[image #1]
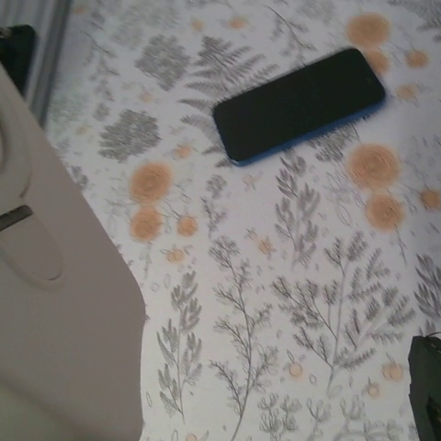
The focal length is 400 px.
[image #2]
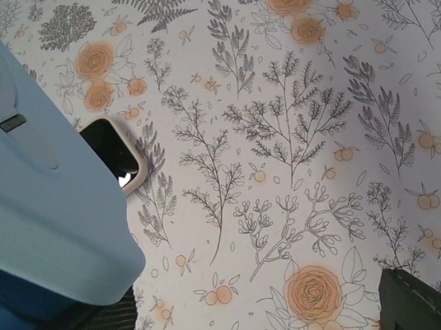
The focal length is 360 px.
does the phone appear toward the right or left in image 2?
left
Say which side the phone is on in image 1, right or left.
right
